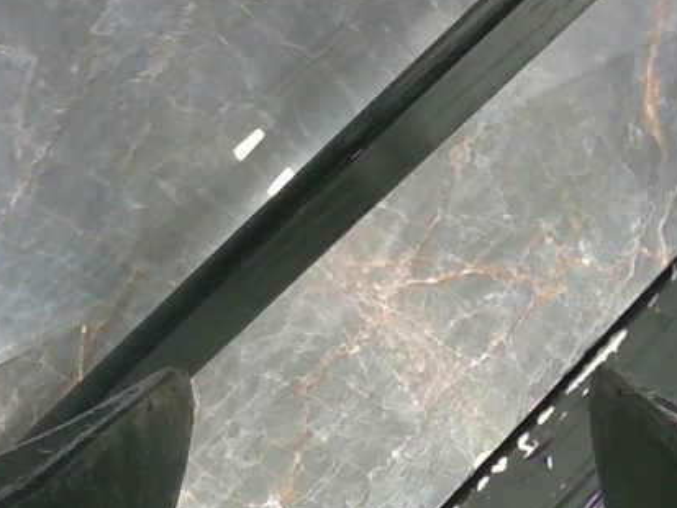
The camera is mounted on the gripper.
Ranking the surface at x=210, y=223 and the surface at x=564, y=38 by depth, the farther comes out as the surface at x=564, y=38.
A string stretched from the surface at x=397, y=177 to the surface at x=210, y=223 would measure 8.1 centimetres.
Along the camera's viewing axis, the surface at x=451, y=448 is 32.5 centimetres out.
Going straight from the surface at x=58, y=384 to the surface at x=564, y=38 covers 26.4 centimetres.
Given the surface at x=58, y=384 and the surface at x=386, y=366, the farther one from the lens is the surface at x=386, y=366.
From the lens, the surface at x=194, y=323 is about 28.2 centimetres away.
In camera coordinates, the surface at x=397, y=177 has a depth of 30.6 centimetres.
